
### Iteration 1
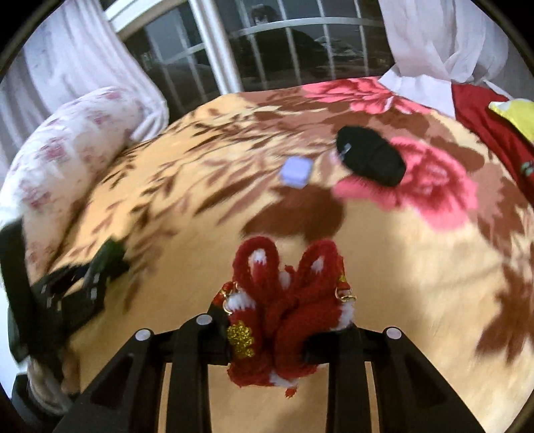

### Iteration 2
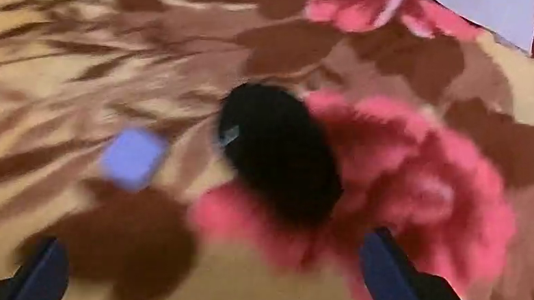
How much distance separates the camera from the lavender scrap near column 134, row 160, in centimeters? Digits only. 24.6
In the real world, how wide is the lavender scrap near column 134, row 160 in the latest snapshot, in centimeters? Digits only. 3.4
